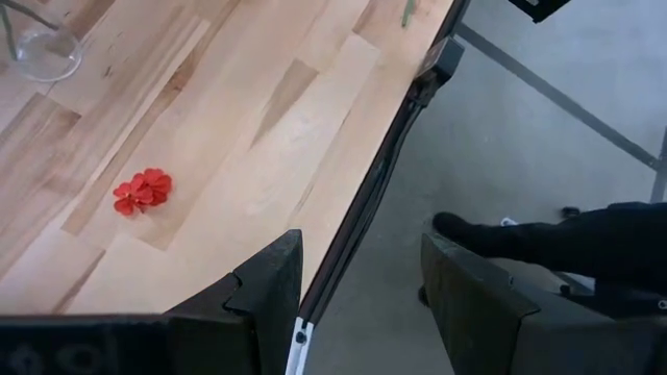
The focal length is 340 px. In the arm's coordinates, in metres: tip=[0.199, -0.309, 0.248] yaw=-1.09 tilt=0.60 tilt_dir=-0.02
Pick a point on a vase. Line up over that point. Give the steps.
Vase: at (43, 46)
Spot straight below the gripper: (271, 248)
Error right in the picture ≈ -0.220 m
Error up in the picture ≈ 0.190 m
Picture right, in the arm's axes = (cos(yaw), sin(yaw)) = (cos(-1.09), sin(-1.09)) = (0.462, -0.887)
Picture up, in the arm's axes = (-sin(yaw), cos(yaw)) = (0.887, 0.462)
Move = error right × picture right + error up × picture up = -0.220 × (0.462, -0.887) + 0.190 × (0.887, 0.462) = (0.067, 0.283) m
New position = tip + move = (0.199, -0.309) + (0.067, 0.283) = (0.266, -0.026) m
Length of the move = √(0.067² + 0.283²) = 0.291 m
Lined up to begin with (within 0.02 m)? 0.291 ≥ 0.02, so no
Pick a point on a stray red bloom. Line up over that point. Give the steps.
Stray red bloom: at (142, 193)
Spot straight below the gripper: (271, 248)
Error right in the picture ≈ -0.121 m
Error up in the picture ≈ 0.051 m
Picture right, in the arm's axes = (cos(yaw), sin(yaw)) = (cos(-1.09), sin(-1.09)) = (0.462, -0.887)
Picture up, in the arm's axes = (-sin(yaw), cos(yaw)) = (0.887, 0.462)
Move = error right × picture right + error up × picture up = -0.121 × (0.462, -0.887) + 0.051 × (0.887, 0.462) = (-0.011, 0.131) m
New position = tip + move = (0.199, -0.309) + (-0.011, 0.131) = (0.188, -0.178) m
Length of the move = √((-0.011)² + 0.131²) = 0.131 m
Lined up to begin with (within 0.02 m)? 0.131 ≥ 0.02, so no
